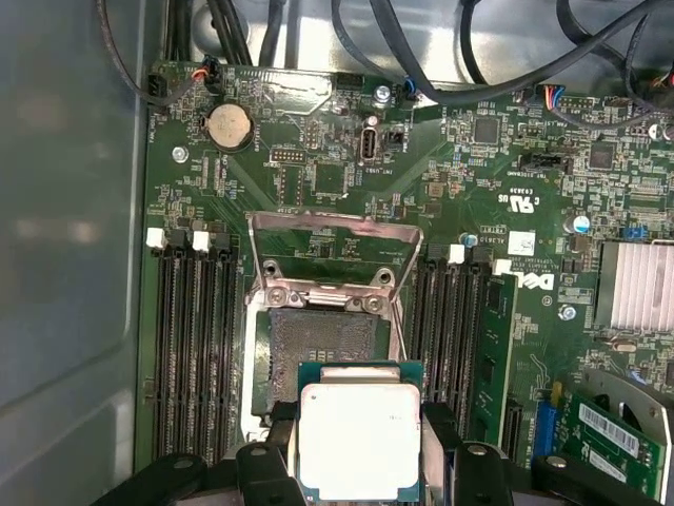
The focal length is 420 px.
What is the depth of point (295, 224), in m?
0.203
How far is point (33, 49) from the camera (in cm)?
12.5
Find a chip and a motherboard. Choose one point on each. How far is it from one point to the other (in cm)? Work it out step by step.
Chip: pixel (602, 152), depth: about 20.4 cm
Motherboard: pixel (507, 226), depth: about 20.7 cm
Gap across the image: about 6.0 cm
Depth gap = 20.7 - 20.4 = 0.3 cm
Distance = sqrt(gap across the image^2 + depth gap^2) = sqrt(6.0^2 + 0.3^2) = 6.0 cm
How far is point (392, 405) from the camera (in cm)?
14.3
